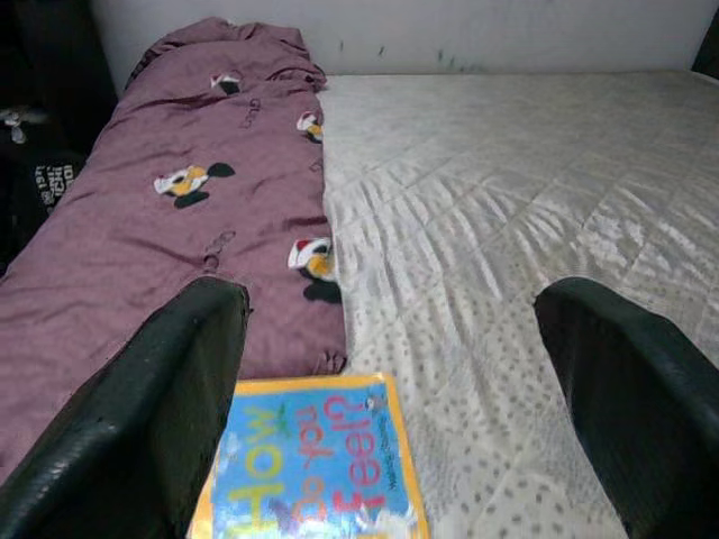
If you stretched a string from the point at 351,505 straight to the point at 249,74, how long would it be? Answer in a sentence.
Answer: Between the point at 351,505 and the point at 249,74, the distance is 1063 millimeters.
Give the 3D distance separating the point at 535,237 and the point at 211,517. Answer in a sentence.
Answer: The estimated distance from the point at 211,517 to the point at 535,237 is 576 millimeters.
how about the point at 211,517, is it farther than 210 millimeters from the camera
Answer: Yes.
Depth reading at the point at 249,74? Tell me briefly.
Answer: The point at 249,74 sits 1152 millimeters from the camera.
Looking at this photo, is the point at 351,505 farther from the camera than the point at 420,213?
Answer: No.
Depth estimate for the point at 228,227, please. Tell me briefly.
Answer: The point at 228,227 sits 684 millimeters from the camera.
Is the point at 287,259 or the point at 535,237 the nearer one? Answer in a sentence.
Answer: Of the two, the point at 287,259 and the point at 535,237, the one nearest the camera is the point at 287,259.
